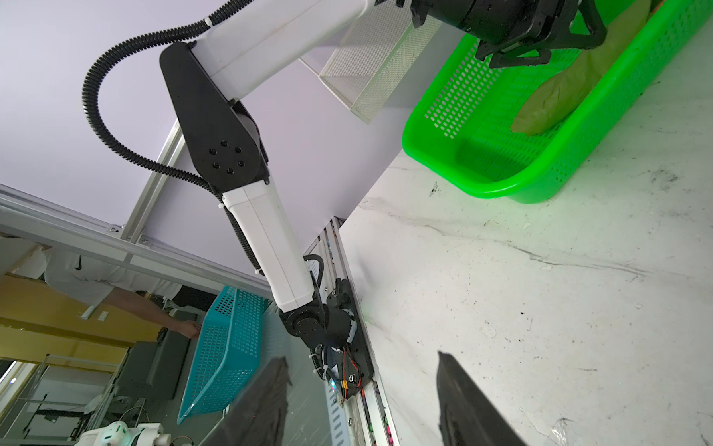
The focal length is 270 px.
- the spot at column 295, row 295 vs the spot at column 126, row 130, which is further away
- The spot at column 126, row 130 sits farther back.
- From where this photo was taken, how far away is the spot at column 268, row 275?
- Estimated at 37.1 cm.
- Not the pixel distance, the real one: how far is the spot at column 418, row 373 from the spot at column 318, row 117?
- Looks like 49.7 cm.
